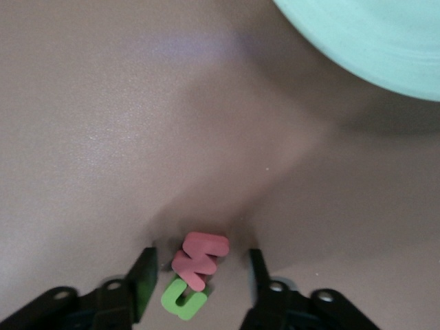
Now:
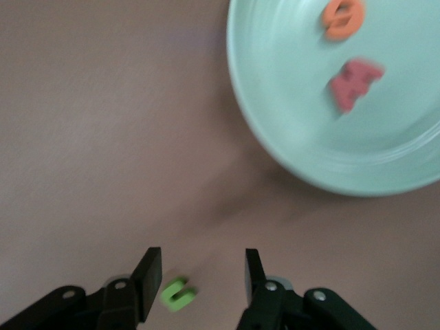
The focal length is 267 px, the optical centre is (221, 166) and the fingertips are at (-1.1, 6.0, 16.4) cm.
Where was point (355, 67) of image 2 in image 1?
out of view
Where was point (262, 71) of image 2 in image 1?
out of view
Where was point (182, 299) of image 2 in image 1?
[192, 301]
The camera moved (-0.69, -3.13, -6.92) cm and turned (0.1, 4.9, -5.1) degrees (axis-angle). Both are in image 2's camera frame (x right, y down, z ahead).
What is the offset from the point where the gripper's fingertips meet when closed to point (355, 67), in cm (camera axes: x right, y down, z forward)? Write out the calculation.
Same point in image 1: out of view, so can't triangulate
Estimated depth ≈ 17.9 cm
Right of the camera = (x − centre x) × depth ÷ focal length = (355 − 221) × 17.9 ÷ 267 = 9.0 cm
Down from the camera = (y − centre y) × depth ÷ focal length = (67 − 166) × 17.9 ÷ 267 = -6.6 cm
Offset = (right, down, depth) − fingertips = (9.0, -6.6, 17.9) − (-1.1, 6.0, 16.4) = (10.1, -12.6, 1.5) cm
Between the fingers? no
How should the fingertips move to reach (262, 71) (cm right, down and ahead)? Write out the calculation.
Same point in image 1: out of view, so can't triangulate
Estimated depth ≈ 17.8 cm
Right of the camera = (x − centre x) × depth ÷ focal length = (262 − 221) × 17.8 ÷ 267 = 2.7 cm
Down from the camera = (y − centre y) × depth ÷ focal length = (71 − 166) × 17.8 ÷ 267 = -6.3 cm
Offset = (right, down, depth) − fingertips = (2.7, -6.3, 17.8) − (-1.1, 6.0, 16.4) = (3.8, -12.3, 1.4) cm
Between the fingers? no
